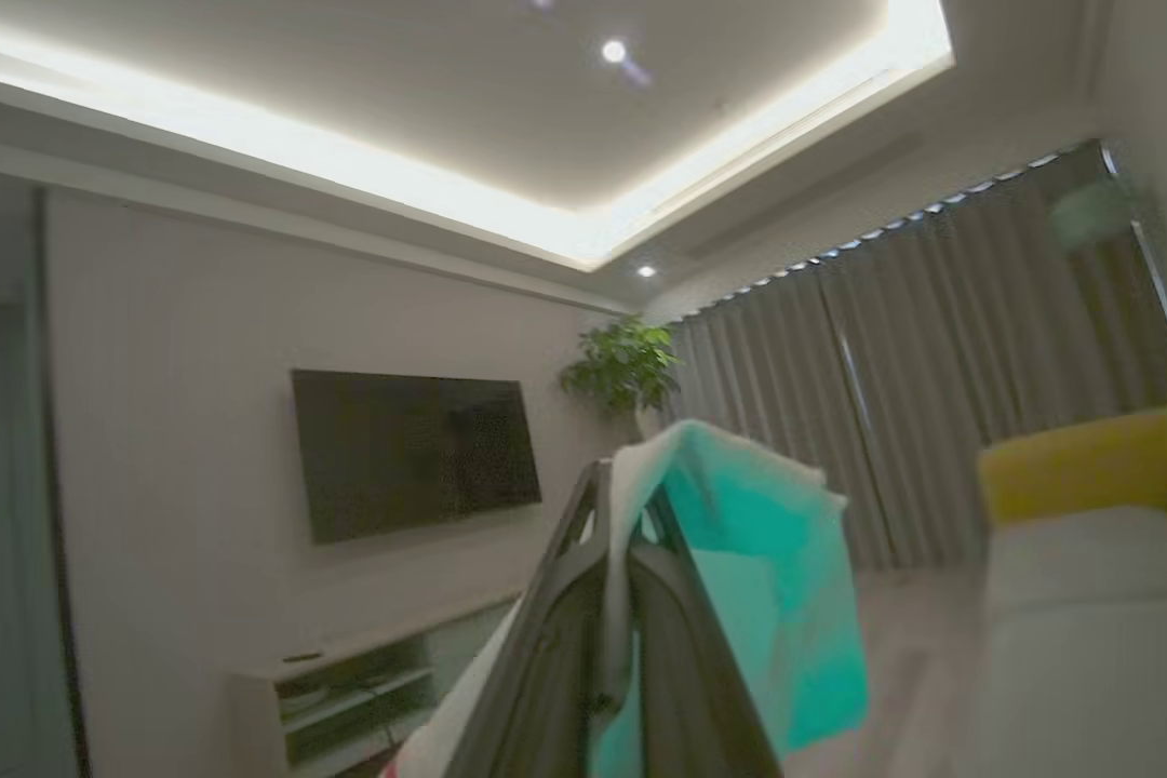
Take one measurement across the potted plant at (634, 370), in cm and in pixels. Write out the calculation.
Real size ≈ 68.8 cm
Endpoints: (580, 341), (671, 390)
Size in pixels = √((671 − 580)² + (390 − 341)²) = 103 px
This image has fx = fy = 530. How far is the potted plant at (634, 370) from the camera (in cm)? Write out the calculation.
Distance from the camera = focal length × real size ÷ size in pixels = 530 × 68.8 ÷ 103 = 354.0 cm
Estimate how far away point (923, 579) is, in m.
2.869
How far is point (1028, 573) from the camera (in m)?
1.408
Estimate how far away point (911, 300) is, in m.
3.211
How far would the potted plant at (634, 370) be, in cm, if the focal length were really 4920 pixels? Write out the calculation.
Distance from the camera = focal length × real size ÷ size in pixels = 4920 × 68.8 ÷ 103 = 3286.4 cm
